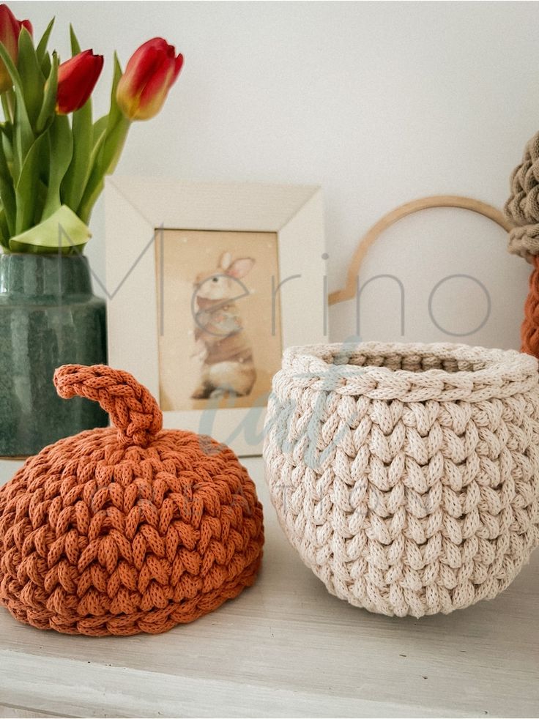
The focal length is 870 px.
**width check, the braided knit cord at pixel <113, 399> vs 0.5 inches: is it wider
a. No b. Yes**
b. Yes

**Can you estimate how wide the white wooden picture frame actually is?
a. 6.9 inches b. 4.6 inches c. 3.1 inches**
a. 6.9 inches

**Do you know how wide the framed rabbit illustration is?
a. 6.8 inches b. 22.4 inches c. 12.3 inches d. 3.7 inches**
a. 6.8 inches

